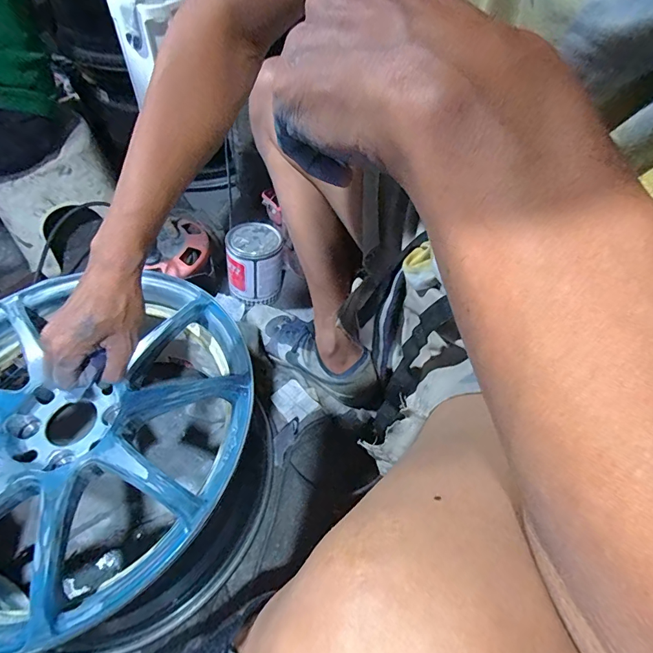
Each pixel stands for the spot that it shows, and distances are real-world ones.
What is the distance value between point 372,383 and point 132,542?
407 millimetres

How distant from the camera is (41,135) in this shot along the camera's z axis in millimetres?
668

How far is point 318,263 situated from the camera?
57.7cm

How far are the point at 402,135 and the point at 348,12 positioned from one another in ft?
0.243

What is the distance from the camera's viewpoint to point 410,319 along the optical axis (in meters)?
0.437

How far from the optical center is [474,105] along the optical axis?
0.350 feet

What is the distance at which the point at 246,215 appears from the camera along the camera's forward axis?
2.814 feet

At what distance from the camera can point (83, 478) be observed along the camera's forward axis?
1.359 ft

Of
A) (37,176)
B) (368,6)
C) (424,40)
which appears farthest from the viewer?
(37,176)

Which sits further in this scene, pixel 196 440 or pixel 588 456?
pixel 196 440

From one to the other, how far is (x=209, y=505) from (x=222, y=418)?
270 millimetres

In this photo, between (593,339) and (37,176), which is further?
(37,176)

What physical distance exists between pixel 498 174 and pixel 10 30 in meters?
0.816

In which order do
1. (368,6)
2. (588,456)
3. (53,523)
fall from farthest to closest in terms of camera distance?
(53,523)
(368,6)
(588,456)

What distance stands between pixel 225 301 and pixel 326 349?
0.232m

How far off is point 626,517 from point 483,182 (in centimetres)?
8.1

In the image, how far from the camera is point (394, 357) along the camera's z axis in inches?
19.62

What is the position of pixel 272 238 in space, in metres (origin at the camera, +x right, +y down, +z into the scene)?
(-0.101, -0.164, 0.741)

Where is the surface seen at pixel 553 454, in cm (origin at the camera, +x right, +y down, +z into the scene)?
(5.2, 2.9, 9.6)

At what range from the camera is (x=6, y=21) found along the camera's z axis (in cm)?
57.3

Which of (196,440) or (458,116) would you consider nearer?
(458,116)

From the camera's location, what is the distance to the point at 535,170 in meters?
0.102

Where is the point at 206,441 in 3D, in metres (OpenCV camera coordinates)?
(-0.188, 0.180, 0.627)
